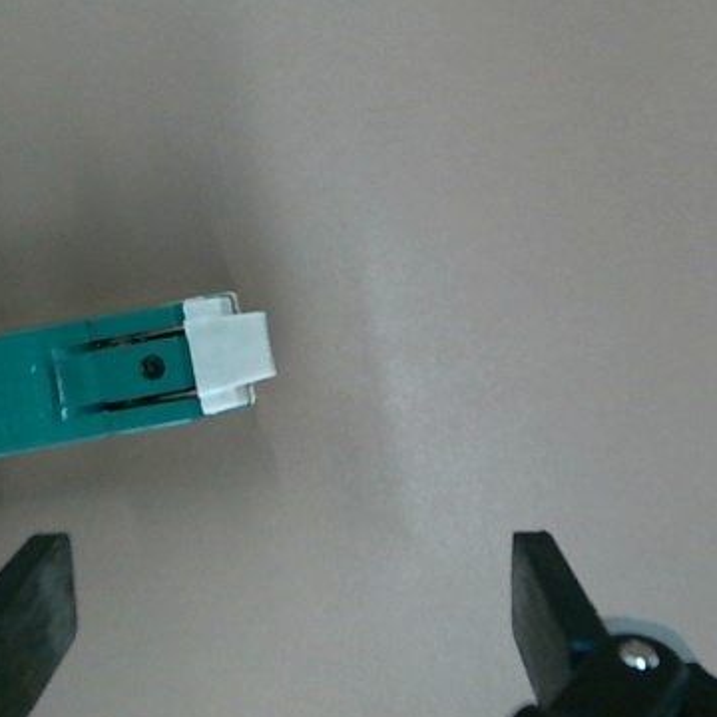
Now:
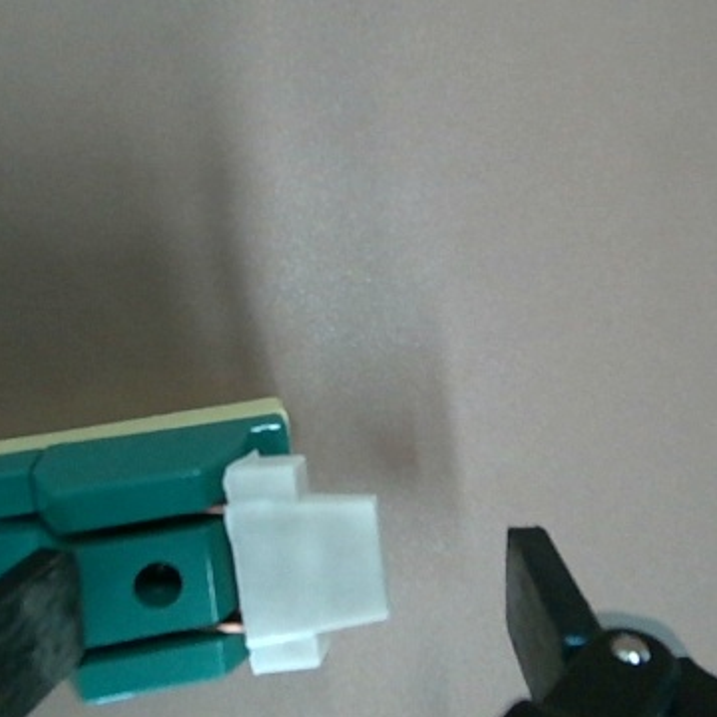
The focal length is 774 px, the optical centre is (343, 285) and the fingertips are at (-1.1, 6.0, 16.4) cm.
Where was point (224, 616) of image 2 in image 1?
[188, 385]
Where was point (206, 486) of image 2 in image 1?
[175, 314]
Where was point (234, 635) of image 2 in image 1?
[193, 396]
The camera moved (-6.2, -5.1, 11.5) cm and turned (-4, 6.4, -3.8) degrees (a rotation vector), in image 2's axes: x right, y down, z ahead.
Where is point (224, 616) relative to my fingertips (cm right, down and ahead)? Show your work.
Match in image 1: (188, 385)
Lens distortion: small
Corrected for the turn = (188, 385) rotated by (4, -6.4, 3.8) degrees = (92, 319)
Parallax in y = 319 - 616 = -297 px
Pixels from centre = 319 - 285 = 34 px
Depth = (focal length * move down - pixels from centre * move ahead) / parallax = (774 * (-5.1) - 34 * 11.5) / (-297) = (-3947.4 - 391) / (-297) = -4338.4 / (-297) = 14.6 cm
Right of the camera = (x - centre x) * depth / focal length = (224 - 343) * 14.6 / 774 = -2.2 cm
Down from the camera = (y - centre y) * depth / focal length = (616 - 285) * 14.6 / 774 = 6.2 cm
From the fingertips = (right, down, depth) - fingertips = (-2.2, 6.2, 14.6) - (-1.1, 6.0, 16.4) = (-1.1, 0.2, -1.8) cm
Is that point where the fingertips would close? yes
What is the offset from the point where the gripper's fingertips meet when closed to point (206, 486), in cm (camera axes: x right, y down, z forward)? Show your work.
Match in image 1: (175, 314)
Lens distortion: small
Corrected for the turn = (175, 314) rotated by (4, -6.4, 3.8) degrees = (82, 245)
Parallax in y = 245 - 486 = -241 px
Pixels from centre = 245 - 285 = -40 px
Depth = (focal length * move down - pixels from centre * move ahead) / parallax = (774 * (-5.1) - (-40) * 11.5) / (-241) = (-3947.4 - (-460)) / (-241) = -3487.4 / (-241) = 14.5 cm
Right of the camera = (x - centre x) * depth / focal length = (206 - 343) * 14.5 / 774 = -2.6 cm
Down from the camera = (y - centre y) * depth / focal length = (486 - 285) * 14.5 / 774 = 3.8 cm
From the fingertips = (right, down, depth) - fingertips = (-2.6, 3.8, 14.5) - (-1.1, 6.0, 16.4) = (-1.5, -2.2, -1.9) cm
Is that point where the fingertips would close? no
